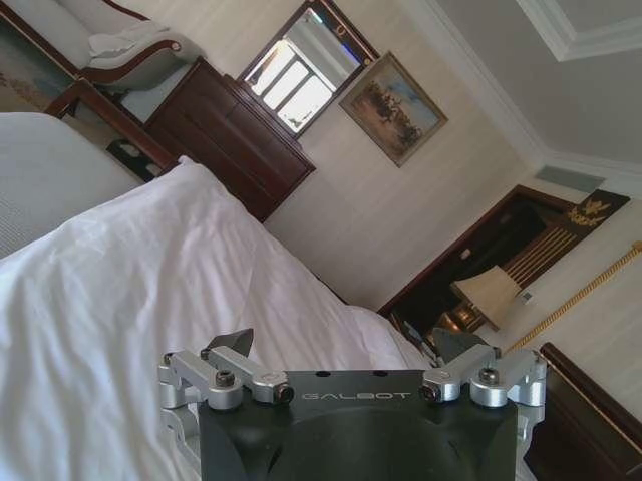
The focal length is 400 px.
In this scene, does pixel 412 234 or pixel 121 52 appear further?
pixel 412 234

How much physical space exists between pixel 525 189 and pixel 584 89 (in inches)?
46.92

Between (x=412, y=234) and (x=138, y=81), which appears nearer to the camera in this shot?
(x=138, y=81)

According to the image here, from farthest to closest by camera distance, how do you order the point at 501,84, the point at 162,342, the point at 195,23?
the point at 501,84 → the point at 195,23 → the point at 162,342

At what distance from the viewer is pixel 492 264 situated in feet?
11.94

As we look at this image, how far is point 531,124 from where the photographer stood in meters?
3.56

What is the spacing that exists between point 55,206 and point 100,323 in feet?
1.96

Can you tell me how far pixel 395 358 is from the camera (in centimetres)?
158.3

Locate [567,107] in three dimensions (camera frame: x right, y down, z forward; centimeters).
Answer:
(180.5, -101.9, 289.0)

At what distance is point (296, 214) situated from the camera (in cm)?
372.1

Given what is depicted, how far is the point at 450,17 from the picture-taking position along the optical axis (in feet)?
10.39

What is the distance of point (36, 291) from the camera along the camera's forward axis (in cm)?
57.4

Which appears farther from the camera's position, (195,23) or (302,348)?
(195,23)

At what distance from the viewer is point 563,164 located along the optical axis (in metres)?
3.48

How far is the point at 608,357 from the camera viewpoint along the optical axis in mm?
2060

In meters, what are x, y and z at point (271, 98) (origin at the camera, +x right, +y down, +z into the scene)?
(-0.434, -1.248, 3.345)

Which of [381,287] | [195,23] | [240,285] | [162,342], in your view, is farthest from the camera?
[381,287]

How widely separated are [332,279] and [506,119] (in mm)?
2204

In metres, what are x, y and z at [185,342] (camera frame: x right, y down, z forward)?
(-0.258, 0.182, 0.741)

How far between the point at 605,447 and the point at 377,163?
8.582 feet

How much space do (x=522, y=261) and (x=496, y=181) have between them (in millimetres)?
1072

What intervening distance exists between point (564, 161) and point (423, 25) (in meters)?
1.72

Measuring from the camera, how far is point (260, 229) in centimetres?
164.7
